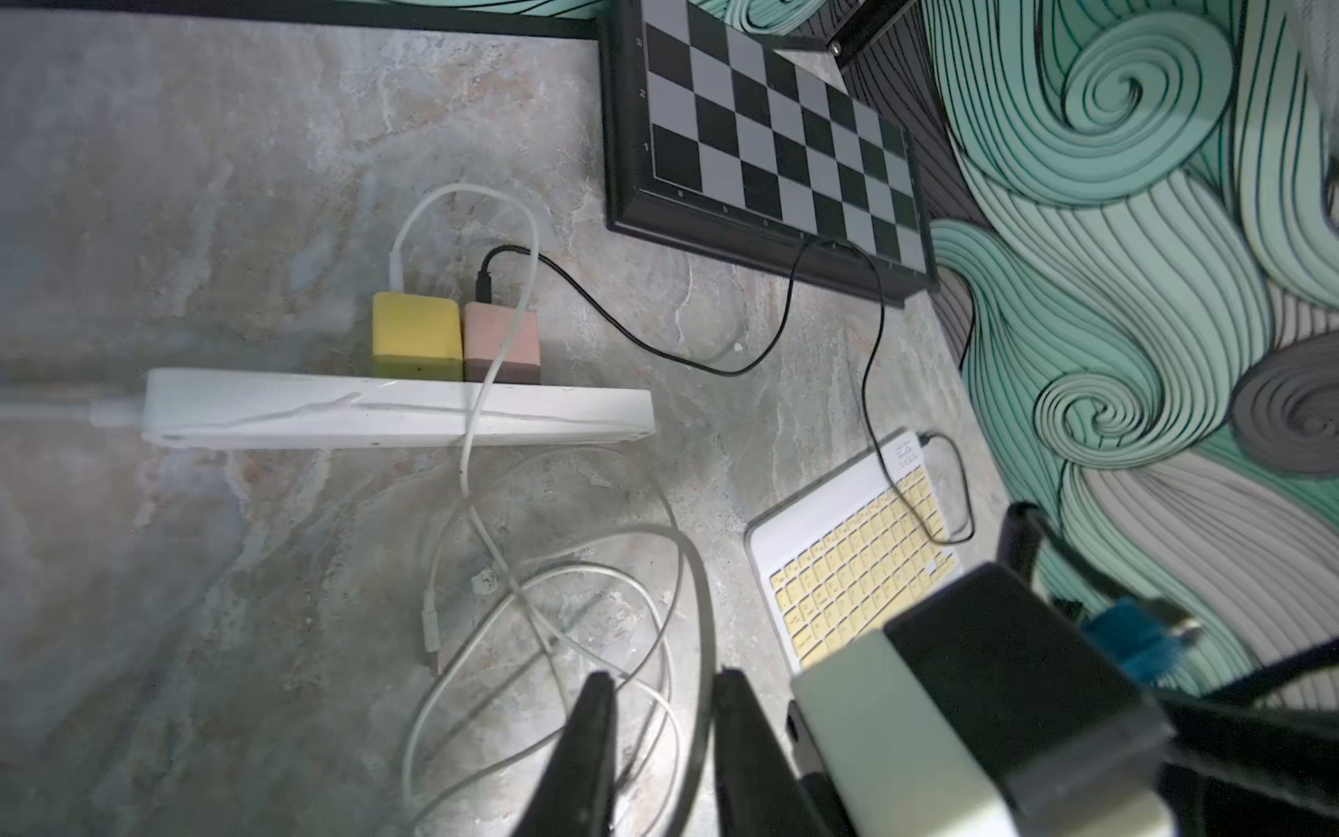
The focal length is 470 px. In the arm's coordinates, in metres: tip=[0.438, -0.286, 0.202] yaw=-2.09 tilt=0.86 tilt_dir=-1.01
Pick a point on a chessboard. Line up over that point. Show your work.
Chessboard: at (750, 161)
Where the gripper would land: (492, 611)
Gap right in the picture ≈ 0.162 m
Gap up in the picture ≈ 0.311 m
Picture right, in the arm's axes = (cos(yaw), sin(yaw)) = (cos(-2.09), sin(-2.09)) = (-0.496, -0.868)
Picture up, in the arm's axes = (-sin(yaw), cos(yaw)) = (0.868, -0.496)
Move = gap right × picture right + gap up × picture up = 0.162 × (-0.496, -0.868) + 0.311 × (0.868, -0.496) = (0.190, -0.295) m
Goal = tip + move = (0.438, -0.286) + (0.190, -0.295) = (0.628, -0.581) m
Length of the move = √(0.190² + (-0.295)²) = 0.351 m
Lined up to begin with (within 0.02 m)? 0.351 ≥ 0.02, so no
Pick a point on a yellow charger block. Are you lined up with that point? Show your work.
Yellow charger block: at (415, 323)
Where the gripper would land: (492, 611)
Gap right in the picture ≈ -0.054 m
Gap up in the picture ≈ 0.135 m
Picture right, in the arm's axes = (cos(yaw), sin(yaw)) = (cos(-2.09), sin(-2.09)) = (-0.496, -0.868)
Picture up, in the arm's axes = (-sin(yaw), cos(yaw)) = (0.868, -0.496)
Move = gap right × picture right + gap up × picture up = -0.054 × (-0.496, -0.868) + 0.135 × (0.868, -0.496) = (0.144, -0.020) m
Goal = tip + move = (0.438, -0.286) + (0.144, -0.020) = (0.582, -0.306) m
Length of the move = √(0.144² + (-0.020)²) = 0.145 m
Lined up (within 0.02 m)? 0.145 ≥ 0.02, so no
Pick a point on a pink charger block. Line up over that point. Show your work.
Pink charger block: at (485, 323)
Where the gripper would land: (492, 611)
Gap right in the picture ≈ -0.021 m
Gap up in the picture ≈ 0.144 m
Picture right, in the arm's axes = (cos(yaw), sin(yaw)) = (cos(-2.09), sin(-2.09)) = (-0.496, -0.868)
Picture up, in the arm's axes = (-sin(yaw), cos(yaw)) = (0.868, -0.496)
Move = gap right × picture right + gap up × picture up = -0.021 × (-0.496, -0.868) + 0.144 × (0.868, -0.496) = (0.135, -0.053) m
Goal = tip + move = (0.438, -0.286) + (0.135, -0.053) = (0.573, -0.339) m
Length of the move = √(0.135² + (-0.053)²) = 0.145 m
Lined up to begin with (within 0.02 m)? 0.145 ≥ 0.02, so no
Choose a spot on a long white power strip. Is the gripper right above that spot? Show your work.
Long white power strip: at (206, 408)
Where the gripper would land: (492, 611)
Gap right in the picture ≈ -0.121 m
Gap up in the picture ≈ 0.079 m
Picture right, in the arm's axes = (cos(yaw), sin(yaw)) = (cos(-2.09), sin(-2.09)) = (-0.496, -0.868)
Picture up, in the arm's axes = (-sin(yaw), cos(yaw)) = (0.868, -0.496)
Move = gap right × picture right + gap up × picture up = -0.121 × (-0.496, -0.868) + 0.079 × (0.868, -0.496) = (0.129, 0.066) m
Goal = tip + move = (0.438, -0.286) + (0.129, 0.066) = (0.567, -0.220) m
Length of the move = √(0.129² + 0.066²) = 0.145 m
Lined up (within 0.02 m)? 0.145 ≥ 0.02, so no
